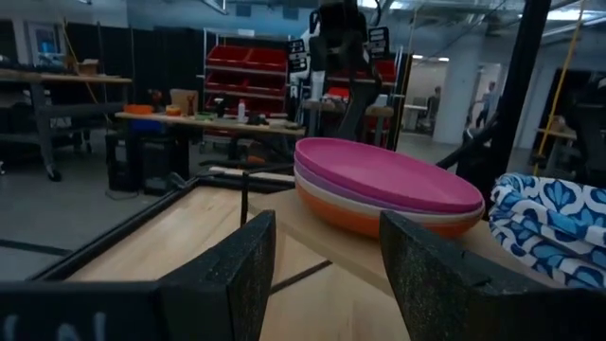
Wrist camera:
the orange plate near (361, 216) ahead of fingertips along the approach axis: 5.2 inches
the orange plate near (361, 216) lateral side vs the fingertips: right
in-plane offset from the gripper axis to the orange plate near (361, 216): right 1.4 inches, then down 2.5 inches
